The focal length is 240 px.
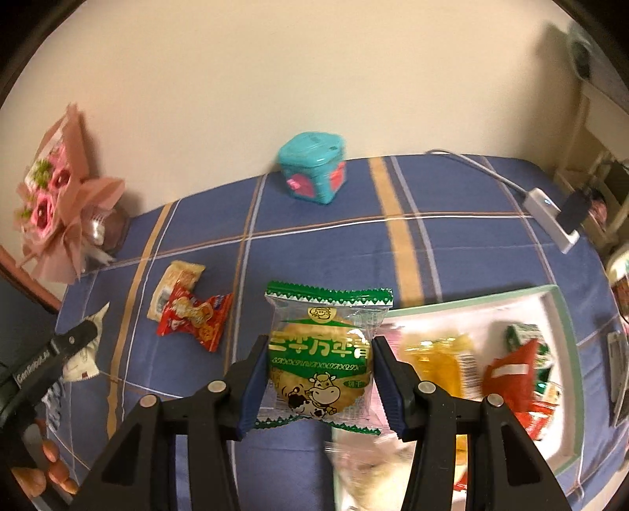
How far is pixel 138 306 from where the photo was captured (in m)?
0.315

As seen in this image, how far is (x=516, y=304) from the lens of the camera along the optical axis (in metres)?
0.217

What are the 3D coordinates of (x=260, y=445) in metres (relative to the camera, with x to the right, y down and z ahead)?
(-0.059, 0.174, 0.199)

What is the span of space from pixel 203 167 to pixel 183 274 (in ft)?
0.771

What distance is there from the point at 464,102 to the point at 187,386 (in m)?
0.602

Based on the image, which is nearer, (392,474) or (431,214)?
(392,474)

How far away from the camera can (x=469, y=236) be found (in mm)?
276

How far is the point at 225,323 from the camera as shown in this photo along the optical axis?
0.275m

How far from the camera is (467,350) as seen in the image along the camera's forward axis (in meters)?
0.186

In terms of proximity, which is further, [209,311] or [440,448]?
[209,311]

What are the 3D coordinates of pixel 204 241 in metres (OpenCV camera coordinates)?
(-0.182, -0.055, 0.351)

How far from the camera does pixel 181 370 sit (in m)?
0.252

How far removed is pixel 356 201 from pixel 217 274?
223mm

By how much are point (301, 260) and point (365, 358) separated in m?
0.214

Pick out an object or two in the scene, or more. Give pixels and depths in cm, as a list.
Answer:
- green cracker packet (320, 353): 9.8 cm

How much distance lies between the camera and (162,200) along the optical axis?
436 millimetres

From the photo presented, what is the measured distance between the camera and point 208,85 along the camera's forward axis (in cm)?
26.2

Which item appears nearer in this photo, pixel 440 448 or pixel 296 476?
pixel 440 448
